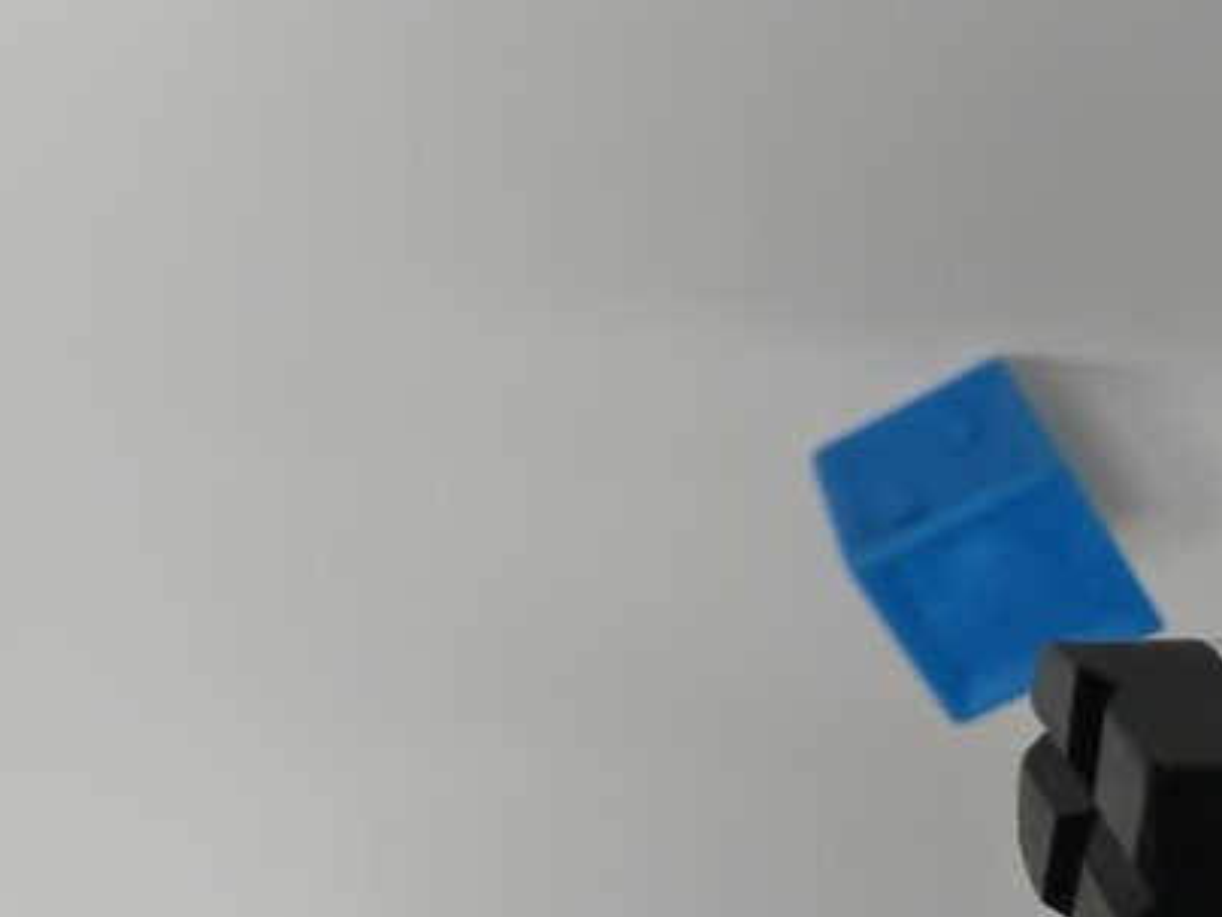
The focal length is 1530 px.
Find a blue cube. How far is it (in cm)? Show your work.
Location: (978, 543)
Edges: (879, 606), (1082, 485)
Apparent span = sqrt((1082 - 879)^2 + (606 - 485)^2) = 236 px
Actual span: about 5.3 cm
Distance = focal length * actual span / apparent span = 1530 * 5.3 / 236 = 34.4 cm
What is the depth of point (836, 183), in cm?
37.4
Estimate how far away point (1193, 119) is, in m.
0.36
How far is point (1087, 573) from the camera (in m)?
0.35
